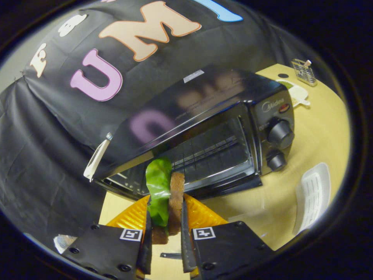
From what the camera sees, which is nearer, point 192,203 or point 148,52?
point 192,203

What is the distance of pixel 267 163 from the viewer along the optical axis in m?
0.18

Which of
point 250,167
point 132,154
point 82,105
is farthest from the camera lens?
point 82,105

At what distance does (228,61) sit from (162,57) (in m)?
0.29

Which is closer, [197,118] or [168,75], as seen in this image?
[197,118]

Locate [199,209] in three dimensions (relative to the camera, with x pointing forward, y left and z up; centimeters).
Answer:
(9.6, -1.4, -6.9)

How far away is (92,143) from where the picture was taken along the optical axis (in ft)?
2.44

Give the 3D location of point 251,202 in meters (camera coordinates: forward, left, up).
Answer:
(0.196, -0.131, -0.133)

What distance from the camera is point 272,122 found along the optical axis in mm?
116

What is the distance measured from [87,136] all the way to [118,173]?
0.75m

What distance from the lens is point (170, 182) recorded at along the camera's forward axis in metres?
0.12

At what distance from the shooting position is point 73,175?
1.840 feet

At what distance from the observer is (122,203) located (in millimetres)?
362

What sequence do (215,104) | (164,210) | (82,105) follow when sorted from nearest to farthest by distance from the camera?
(164,210), (215,104), (82,105)

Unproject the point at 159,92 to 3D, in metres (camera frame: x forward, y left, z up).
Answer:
(0.561, 0.123, 0.263)

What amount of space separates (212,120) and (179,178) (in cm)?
7.3

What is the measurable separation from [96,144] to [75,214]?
2.037 ft

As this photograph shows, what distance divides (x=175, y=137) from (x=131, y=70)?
0.55m

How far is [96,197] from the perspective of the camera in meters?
0.63

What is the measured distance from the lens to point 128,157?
0.15 metres

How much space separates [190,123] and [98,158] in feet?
1.59

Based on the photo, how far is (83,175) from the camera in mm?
625
